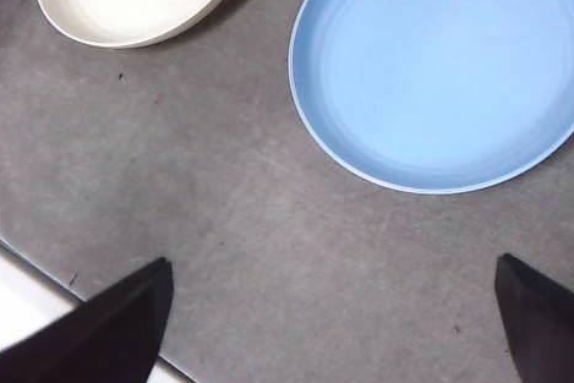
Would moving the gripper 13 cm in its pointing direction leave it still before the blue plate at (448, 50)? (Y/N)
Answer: Y.
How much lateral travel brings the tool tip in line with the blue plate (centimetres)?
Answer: It comes to 7.7 cm right.
